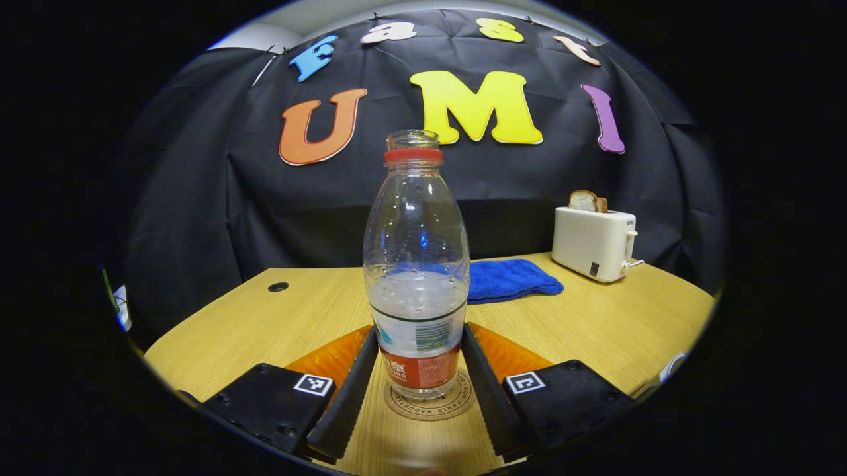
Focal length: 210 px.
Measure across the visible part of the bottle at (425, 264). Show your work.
Actual span ~ 5.5 cm
Opposite edges: (363, 264), (469, 264)
Span in the image = 469 - 363 = 106 px
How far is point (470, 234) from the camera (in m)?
0.479
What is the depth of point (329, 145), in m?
0.468
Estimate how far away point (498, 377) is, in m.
0.076
